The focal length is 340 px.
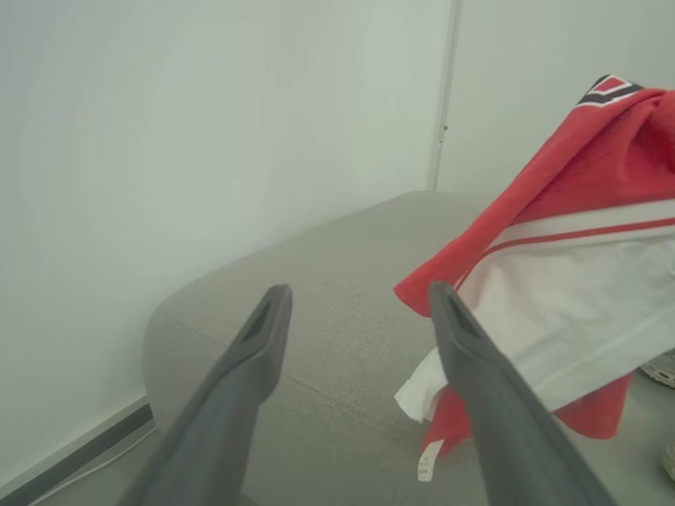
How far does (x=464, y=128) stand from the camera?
1428 mm

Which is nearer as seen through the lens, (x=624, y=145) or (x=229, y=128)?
(x=624, y=145)

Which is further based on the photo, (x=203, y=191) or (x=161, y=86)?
(x=203, y=191)

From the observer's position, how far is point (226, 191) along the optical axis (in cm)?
78.2

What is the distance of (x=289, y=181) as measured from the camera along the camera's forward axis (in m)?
0.93

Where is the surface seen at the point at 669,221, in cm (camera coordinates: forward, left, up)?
(15.5, -16.6, 1.7)

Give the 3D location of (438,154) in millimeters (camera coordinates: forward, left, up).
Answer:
(1532, -456, 446)

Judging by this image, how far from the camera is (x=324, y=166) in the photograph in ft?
3.42

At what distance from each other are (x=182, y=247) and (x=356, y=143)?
666 mm

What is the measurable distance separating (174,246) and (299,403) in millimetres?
470

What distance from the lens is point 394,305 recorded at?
474 millimetres

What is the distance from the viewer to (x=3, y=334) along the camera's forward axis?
511mm

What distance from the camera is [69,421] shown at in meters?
0.62

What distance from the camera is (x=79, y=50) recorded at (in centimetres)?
50.1

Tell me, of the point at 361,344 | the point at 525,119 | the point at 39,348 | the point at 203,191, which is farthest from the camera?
the point at 525,119

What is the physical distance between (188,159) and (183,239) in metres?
0.16

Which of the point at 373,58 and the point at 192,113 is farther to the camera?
the point at 373,58

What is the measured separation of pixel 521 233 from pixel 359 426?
0.26 m

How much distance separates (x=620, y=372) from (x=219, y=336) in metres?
0.43

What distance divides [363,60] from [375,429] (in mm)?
1035

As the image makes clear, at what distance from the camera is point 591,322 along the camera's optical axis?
17.7cm

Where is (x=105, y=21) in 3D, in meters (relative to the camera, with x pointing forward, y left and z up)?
(0.515, 0.333, 0.334)

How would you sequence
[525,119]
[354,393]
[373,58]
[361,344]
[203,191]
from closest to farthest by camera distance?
[354,393]
[361,344]
[203,191]
[373,58]
[525,119]
